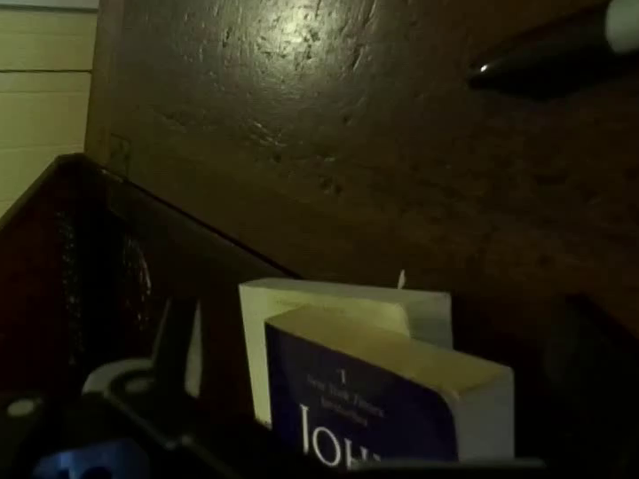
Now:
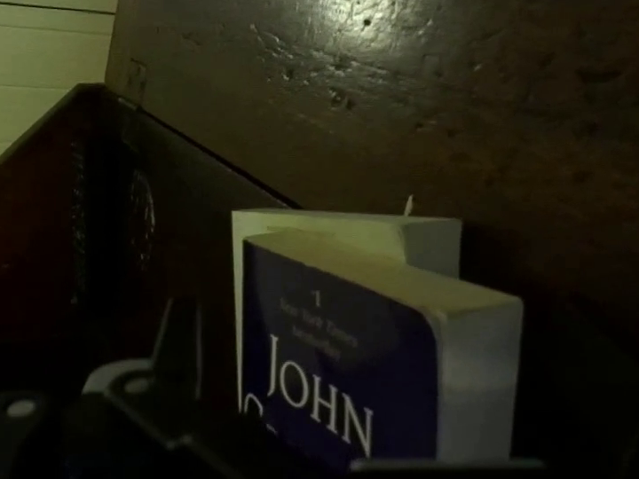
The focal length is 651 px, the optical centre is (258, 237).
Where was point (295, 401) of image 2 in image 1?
[329, 461]
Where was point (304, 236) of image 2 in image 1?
[315, 314]
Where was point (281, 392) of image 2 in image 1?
[315, 453]
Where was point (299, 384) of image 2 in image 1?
[331, 446]
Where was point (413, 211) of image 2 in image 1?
[405, 284]
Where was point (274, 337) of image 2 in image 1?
[304, 407]
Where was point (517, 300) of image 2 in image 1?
[509, 369]
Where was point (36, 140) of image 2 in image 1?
[23, 213]
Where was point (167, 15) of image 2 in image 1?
[147, 95]
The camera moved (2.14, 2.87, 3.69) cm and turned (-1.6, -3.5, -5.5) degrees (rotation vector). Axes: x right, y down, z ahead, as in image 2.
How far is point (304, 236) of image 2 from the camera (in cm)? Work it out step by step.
Match in image 1: (315, 314)
Lens distortion: small
Corrected for the turn = (315, 314) rotated by (1.6, 3.5, 5.5) degrees = (348, 303)
Disparity in y = 303 - 236 = 67 px
Pixels from centre = 303 - 237 = 66 px
Depth = (focal length * move down - pixels from centre * move ahead) / disparity = (651 * 2.87 - 66 * 3.69) / 67 = (1868.37 - 243.54) / 67 = 1624.83 / 67 = 24.3 cm
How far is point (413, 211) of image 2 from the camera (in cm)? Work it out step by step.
Match in image 1: (405, 284)
Lens distortion: small
Corrected for the turn = (405, 284) rotated by (1.6, 3.5, 5.5) degrees = (443, 282)
Disparity in y = 282 - 211 = 71 px
Pixels from centre = 282 - 237 = 45 px
Depth = (focal length * move down - pixels from centre * move ahead) / disparity = (651 * 2.87 - 45 * 3.69) / 71 = (1868.37 - 166.05) / 71 = 1702.32 / 71 = 24.0 cm
